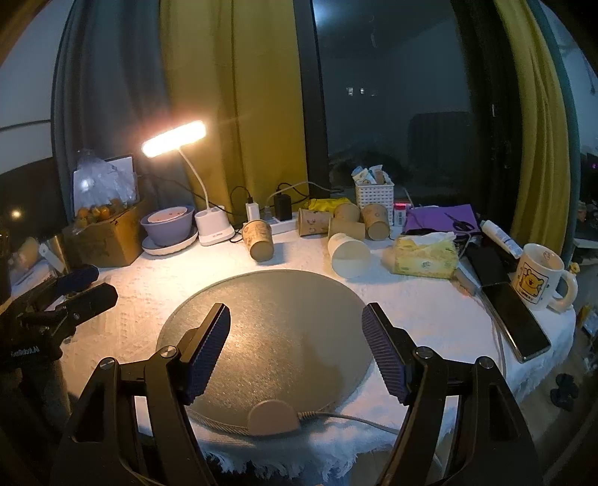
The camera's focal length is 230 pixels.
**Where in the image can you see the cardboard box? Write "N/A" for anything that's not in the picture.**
(104, 233)

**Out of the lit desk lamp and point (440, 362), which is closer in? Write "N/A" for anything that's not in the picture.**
point (440, 362)

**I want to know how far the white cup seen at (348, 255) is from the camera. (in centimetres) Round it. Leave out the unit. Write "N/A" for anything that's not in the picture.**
38

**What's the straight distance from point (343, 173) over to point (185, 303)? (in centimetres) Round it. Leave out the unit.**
58

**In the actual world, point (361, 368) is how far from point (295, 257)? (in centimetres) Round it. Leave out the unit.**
30

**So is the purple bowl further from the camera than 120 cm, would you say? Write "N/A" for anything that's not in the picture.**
No.

